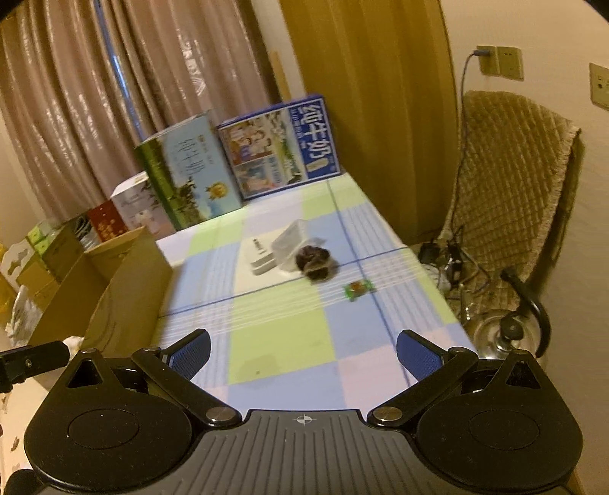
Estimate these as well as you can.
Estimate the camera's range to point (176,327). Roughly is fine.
47 cm.

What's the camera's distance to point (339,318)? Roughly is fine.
40 cm.

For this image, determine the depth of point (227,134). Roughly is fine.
66 cm.

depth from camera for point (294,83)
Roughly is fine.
79 cm.

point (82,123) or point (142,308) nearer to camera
Point (142,308).

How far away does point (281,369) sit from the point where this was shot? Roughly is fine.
36 cm.

